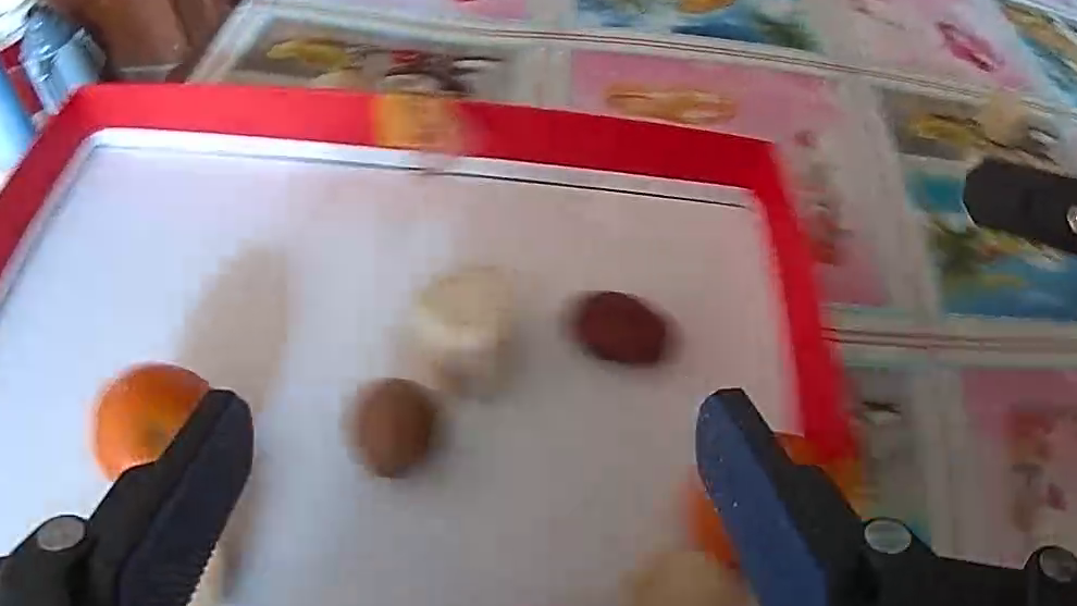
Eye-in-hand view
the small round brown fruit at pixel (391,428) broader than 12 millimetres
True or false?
true

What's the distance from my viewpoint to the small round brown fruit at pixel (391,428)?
153 millimetres

